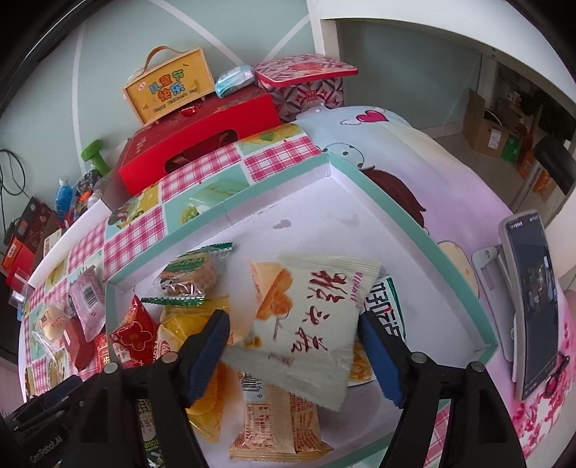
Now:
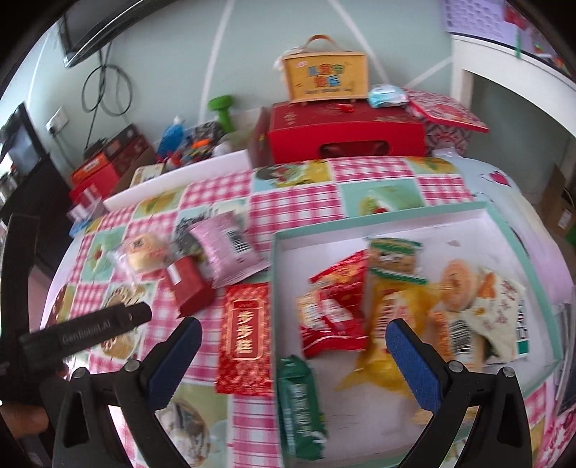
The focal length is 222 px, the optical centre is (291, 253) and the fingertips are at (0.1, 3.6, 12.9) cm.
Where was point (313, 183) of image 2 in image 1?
[144, 212]
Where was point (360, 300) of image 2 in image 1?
[148, 337]
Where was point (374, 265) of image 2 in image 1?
[157, 295]
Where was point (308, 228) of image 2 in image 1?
[130, 266]
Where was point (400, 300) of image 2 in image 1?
[161, 333]
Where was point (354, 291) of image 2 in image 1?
[136, 330]
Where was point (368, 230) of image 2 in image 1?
[182, 246]
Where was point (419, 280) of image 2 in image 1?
[198, 299]
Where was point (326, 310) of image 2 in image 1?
[114, 353]
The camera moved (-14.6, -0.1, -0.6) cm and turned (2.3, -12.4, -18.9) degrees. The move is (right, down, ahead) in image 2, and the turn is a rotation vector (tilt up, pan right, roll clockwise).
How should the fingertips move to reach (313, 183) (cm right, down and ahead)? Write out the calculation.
Same point in image 1: (144, 212)
Lens distortion: too large to triangulate
Depth by eye ≈ 29.7 cm
Right of the camera ≈ 3.0 cm
Down from the camera ≈ -9.8 cm
From the fingertips = (right, down, depth) - fingertips = (3.0, -9.8, 29.7) - (0.1, 3.6, 12.9) = (2.9, -13.4, 16.8) cm
Would the fingertips close on that exact spot? no
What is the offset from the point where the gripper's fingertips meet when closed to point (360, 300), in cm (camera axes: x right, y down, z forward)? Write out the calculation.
Same point in image 1: (148, 337)
Lens distortion: too large to triangulate
Depth by eye ≈ 16.3 cm
Right of the camera ≈ 5.3 cm
Down from the camera ≈ 3.6 cm
From the fingertips = (right, down, depth) - fingertips = (5.3, 3.6, 16.3) - (0.1, 3.6, 12.9) = (5.2, 0.0, 3.4) cm
Would the fingertips close on that exact spot? no
